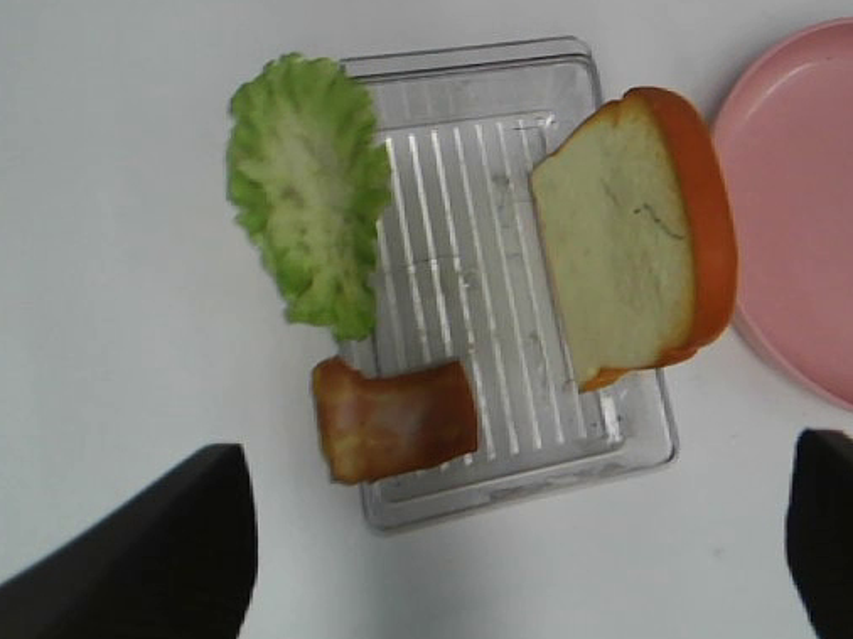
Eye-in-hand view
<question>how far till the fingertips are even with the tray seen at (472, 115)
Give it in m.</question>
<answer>0.313 m along the approach axis.</answer>
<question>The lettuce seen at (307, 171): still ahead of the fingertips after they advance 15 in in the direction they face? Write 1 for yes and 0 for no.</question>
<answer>0</answer>
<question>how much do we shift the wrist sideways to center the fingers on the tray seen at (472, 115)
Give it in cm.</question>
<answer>Approximately 1.7 cm to the left.</answer>
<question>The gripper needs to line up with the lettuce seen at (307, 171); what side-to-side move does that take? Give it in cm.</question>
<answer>Best guess: 7.9 cm to the left.</answer>
